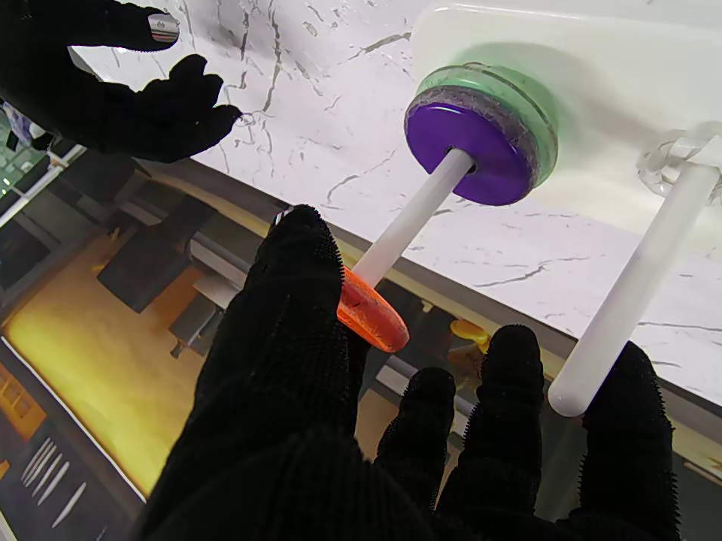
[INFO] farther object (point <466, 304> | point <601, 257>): point <466, 304>
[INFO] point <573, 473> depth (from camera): 20 in
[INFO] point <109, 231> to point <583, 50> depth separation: 33 in
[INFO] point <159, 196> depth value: 38 in
